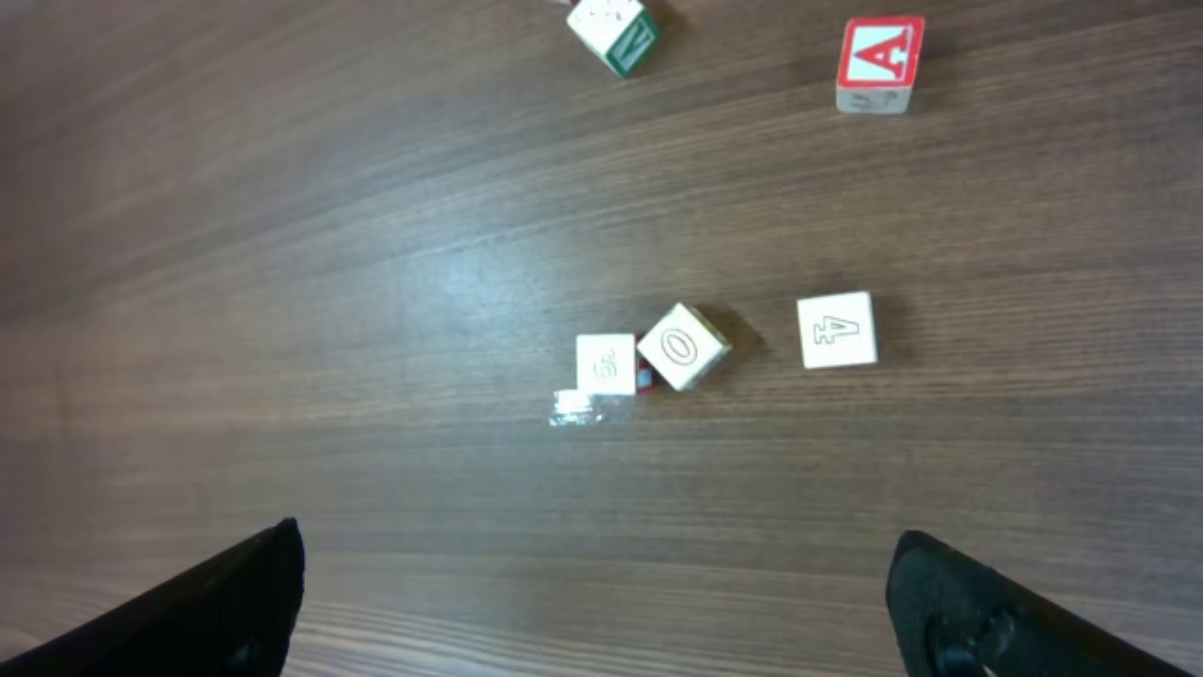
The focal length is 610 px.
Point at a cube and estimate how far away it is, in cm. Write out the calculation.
Position in the image: (884, 38)
Edge pixels: (841, 58), (917, 70)
Size in the image = √((917 - 841)² + (70 - 58)²) = 77 px
True size ≈ 3.1 cm
Depth = focal length · true size / size in the image = 610 · 3.1 / 77 = 24.6 cm
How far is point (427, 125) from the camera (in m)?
0.38
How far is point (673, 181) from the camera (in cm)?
31.8
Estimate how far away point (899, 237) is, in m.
0.28
